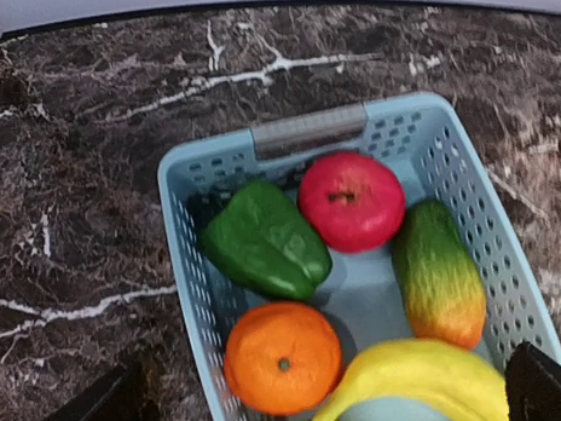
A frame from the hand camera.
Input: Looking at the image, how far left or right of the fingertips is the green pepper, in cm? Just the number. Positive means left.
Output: 4.0
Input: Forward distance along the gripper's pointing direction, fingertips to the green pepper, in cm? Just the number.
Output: 14.9
